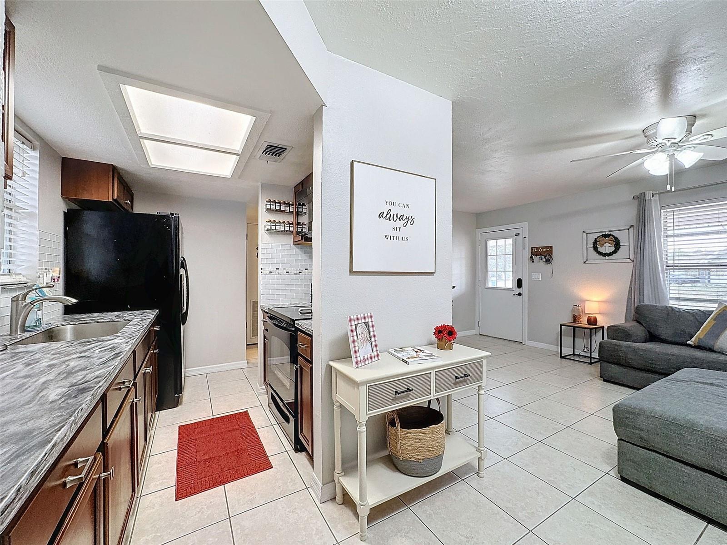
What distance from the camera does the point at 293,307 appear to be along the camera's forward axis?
3.15m

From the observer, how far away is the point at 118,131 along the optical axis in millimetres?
2090

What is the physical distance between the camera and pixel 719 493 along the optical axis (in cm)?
155

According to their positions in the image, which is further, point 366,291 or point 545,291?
point 545,291

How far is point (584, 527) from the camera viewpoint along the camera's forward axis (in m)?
1.56

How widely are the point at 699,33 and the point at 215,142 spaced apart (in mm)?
3001

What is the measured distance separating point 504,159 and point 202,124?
2.85 m

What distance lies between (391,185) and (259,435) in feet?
7.04

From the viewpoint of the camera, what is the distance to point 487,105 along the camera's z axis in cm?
225

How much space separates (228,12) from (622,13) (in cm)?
175

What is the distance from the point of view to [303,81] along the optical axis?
1.57m

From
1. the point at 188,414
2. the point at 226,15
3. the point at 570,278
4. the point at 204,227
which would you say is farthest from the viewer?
the point at 570,278

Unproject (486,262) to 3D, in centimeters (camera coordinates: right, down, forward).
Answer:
(246, -20, 623)

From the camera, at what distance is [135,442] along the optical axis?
63.7 inches

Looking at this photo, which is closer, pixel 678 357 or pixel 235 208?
pixel 678 357

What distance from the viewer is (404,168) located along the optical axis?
202 cm

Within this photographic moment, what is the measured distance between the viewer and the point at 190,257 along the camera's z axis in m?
3.93

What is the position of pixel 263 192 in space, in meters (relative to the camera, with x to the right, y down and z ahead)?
(-1.10, -0.88, 3.43)

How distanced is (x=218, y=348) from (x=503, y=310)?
4877 millimetres

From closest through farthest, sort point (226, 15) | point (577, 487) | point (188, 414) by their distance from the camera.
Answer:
point (226, 15)
point (577, 487)
point (188, 414)

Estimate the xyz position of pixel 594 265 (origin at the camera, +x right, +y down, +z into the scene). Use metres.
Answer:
(3.39, -0.11, 4.58)

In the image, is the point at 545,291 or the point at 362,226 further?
the point at 545,291

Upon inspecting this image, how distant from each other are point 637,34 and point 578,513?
2505 mm
